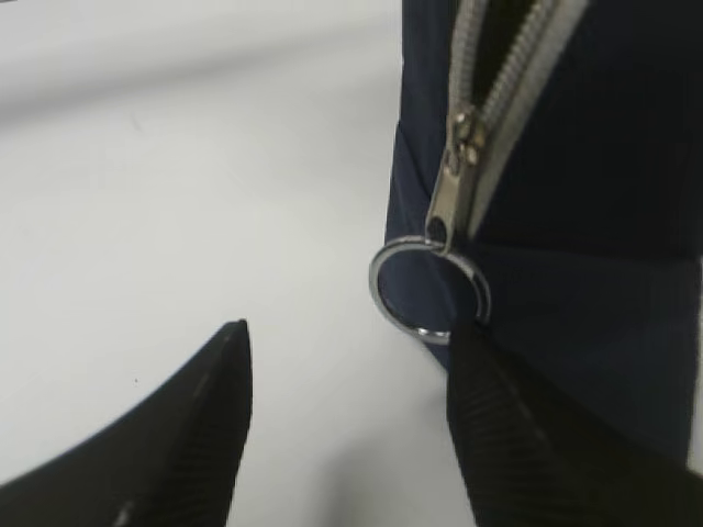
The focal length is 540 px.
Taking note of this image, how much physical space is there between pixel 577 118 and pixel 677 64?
0.017m

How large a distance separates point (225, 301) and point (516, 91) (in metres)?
0.178

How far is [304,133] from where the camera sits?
349 mm

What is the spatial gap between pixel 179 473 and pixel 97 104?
0.377 meters

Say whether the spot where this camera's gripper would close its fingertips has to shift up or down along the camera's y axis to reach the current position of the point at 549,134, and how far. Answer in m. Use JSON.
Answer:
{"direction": "up", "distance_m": 0.046}

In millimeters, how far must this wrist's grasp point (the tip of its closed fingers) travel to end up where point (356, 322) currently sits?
110

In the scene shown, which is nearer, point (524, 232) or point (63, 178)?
point (524, 232)

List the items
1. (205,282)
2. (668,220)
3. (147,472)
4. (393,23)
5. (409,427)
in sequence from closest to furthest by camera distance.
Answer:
(147,472), (668,220), (409,427), (205,282), (393,23)

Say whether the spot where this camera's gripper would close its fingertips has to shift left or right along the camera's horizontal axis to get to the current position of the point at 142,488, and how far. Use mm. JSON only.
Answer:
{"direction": "left", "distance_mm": 23}

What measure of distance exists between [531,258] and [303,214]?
0.591 feet

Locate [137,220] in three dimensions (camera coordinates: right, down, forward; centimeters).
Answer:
(-11.6, -1.2, 29.0)

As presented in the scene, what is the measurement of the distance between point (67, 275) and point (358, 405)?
0.157m

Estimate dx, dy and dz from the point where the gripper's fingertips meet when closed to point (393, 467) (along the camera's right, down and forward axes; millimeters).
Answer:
(15, 51, 63)

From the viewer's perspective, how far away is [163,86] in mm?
407

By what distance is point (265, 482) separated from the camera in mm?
182

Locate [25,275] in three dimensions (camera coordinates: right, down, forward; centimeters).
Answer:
(-15.8, 1.5, 26.1)

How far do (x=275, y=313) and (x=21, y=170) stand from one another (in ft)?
0.672

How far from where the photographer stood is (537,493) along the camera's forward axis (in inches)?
2.80

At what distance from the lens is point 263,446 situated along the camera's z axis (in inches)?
7.55

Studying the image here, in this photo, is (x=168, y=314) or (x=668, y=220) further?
(x=168, y=314)

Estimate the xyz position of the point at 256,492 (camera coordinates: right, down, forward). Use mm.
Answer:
(-32, 83, 180)

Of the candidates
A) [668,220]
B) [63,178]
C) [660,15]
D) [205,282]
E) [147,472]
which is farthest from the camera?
[63,178]

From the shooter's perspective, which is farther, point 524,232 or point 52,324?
point 52,324

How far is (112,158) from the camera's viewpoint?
0.336 meters

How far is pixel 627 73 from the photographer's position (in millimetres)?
93

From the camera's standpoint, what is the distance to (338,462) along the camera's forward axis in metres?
0.186

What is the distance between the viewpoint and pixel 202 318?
0.237 metres
